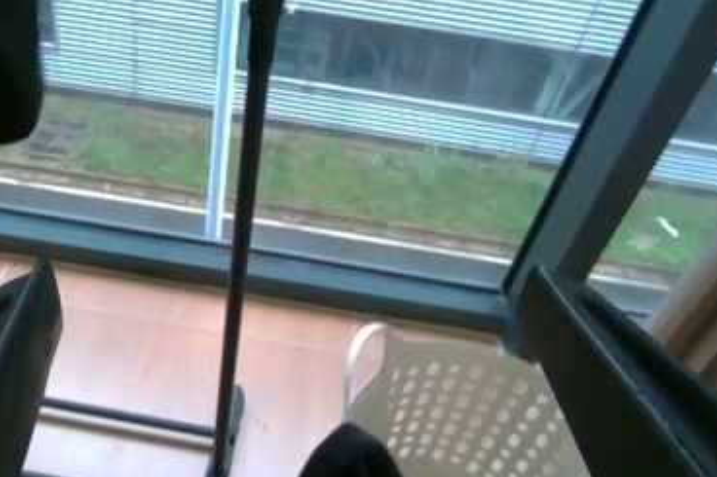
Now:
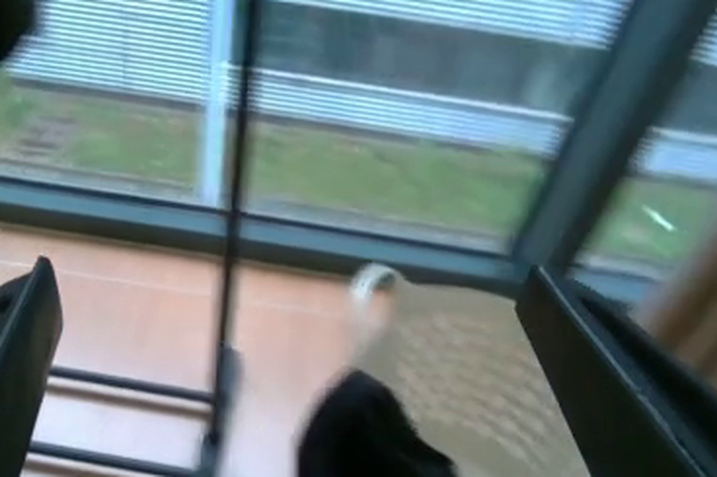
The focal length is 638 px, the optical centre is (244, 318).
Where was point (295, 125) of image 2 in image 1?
[303, 131]
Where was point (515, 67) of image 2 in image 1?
[522, 74]
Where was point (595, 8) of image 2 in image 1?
[603, 10]
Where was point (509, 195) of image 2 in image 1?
[517, 202]
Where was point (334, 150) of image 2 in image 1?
[339, 159]
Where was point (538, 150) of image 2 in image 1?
[545, 157]
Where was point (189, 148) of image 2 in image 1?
[197, 154]
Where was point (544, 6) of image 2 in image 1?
[555, 11]
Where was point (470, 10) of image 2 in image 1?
[477, 17]
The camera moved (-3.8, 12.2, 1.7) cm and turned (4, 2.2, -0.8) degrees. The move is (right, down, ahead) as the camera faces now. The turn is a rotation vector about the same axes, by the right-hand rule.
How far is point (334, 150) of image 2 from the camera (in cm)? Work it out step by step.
Match in image 1: (339, 159)
Lens distortion: small
With the camera's turn undone = (339, 159) rotated by (-4, -2.2, 0.8) degrees = (315, 207)
Shift in y = 207 - 150 = 57 px
Pixels from centre = 207 - 318 = -111 px
Depth = (focal length · move down - pixels from centre · move ahead) / shift = (638 · 12.2 - (-111) · 1.7) / 57 = (7783.6 - (-188.7)) / 57 = 7972.3 / 57 = 139.9 cm
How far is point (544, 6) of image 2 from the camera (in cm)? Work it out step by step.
Match in image 1: (555, 11)
Lens distortion: small
With the camera's turn undone = (555, 11) rotated by (-4, -2.2, 0.8) degrees = (520, 73)
Shift in y = 73 - 6 = 67 px
Pixels from centre = 73 - 318 = -245 px
Depth = (focal length · move down - pixels from centre · move ahead) / shift = (638 · 12.2 - (-245) · 1.7) / 67 = (7783.6 - (-416.5)) / 67 = 8200.1 / 67 = 122.4 cm
